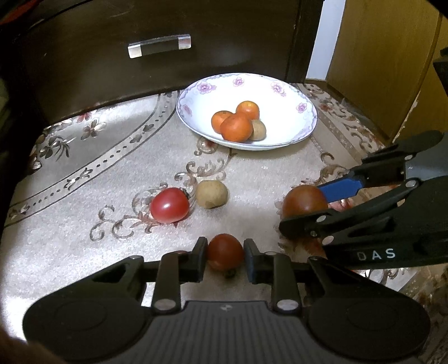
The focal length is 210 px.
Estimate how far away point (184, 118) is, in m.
0.22
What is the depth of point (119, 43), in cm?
20.8
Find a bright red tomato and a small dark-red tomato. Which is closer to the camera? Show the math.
Bright red tomato: pixel (168, 205), depth ≈ 16.7 cm
Small dark-red tomato: pixel (224, 252), depth ≈ 13.5 cm
Comparison: 13.5 < 16.7
Closer: small dark-red tomato
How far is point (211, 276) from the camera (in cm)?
15.5
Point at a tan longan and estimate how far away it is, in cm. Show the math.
Location: (211, 194)
Edge pixels: (195, 194), (228, 193)
Size in pixels = sqrt((228 - 195)^2 + (194 - 193)^2) = 33 px
True size ≈ 2.9 cm
Depth = focal length * true size / size in pixels = 210 * 2.9 / 33 = 18.5 cm
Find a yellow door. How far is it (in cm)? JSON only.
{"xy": [378, 56], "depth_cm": 46.6}
